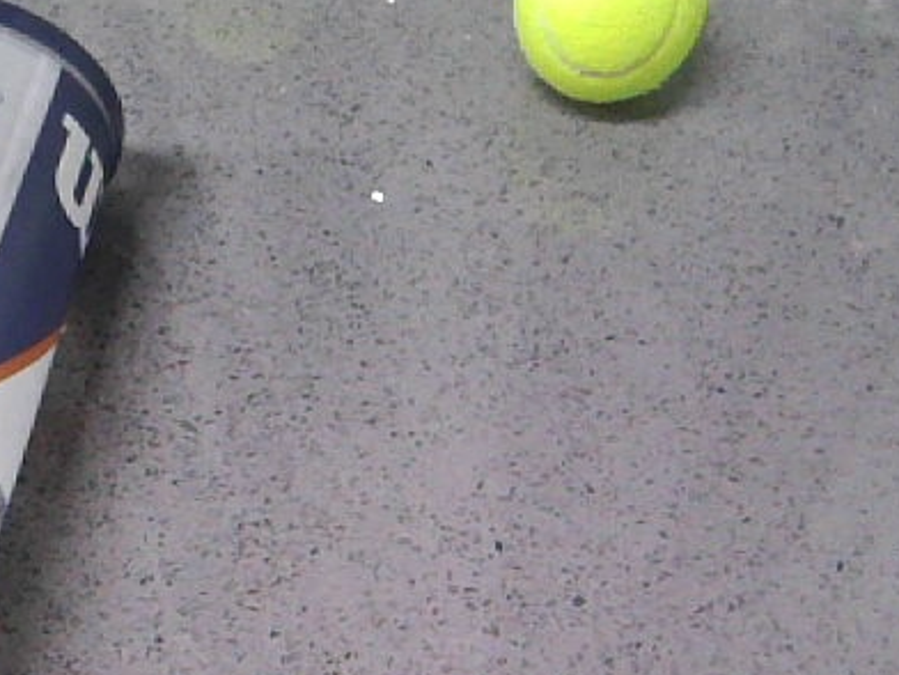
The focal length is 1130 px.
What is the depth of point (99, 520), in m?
0.32
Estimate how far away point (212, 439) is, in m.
0.34
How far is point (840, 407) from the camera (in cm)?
34.3
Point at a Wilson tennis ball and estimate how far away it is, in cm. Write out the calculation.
Pixel: (606, 35)
Endpoints: (519, 37), (698, 37)
Apparent size = 698 - 519 = 179 px
Real size ~ 6.1 cm
Distance from the camera = focal length * real size / apparent size = 1130 * 6.1 / 179 = 38.5 cm
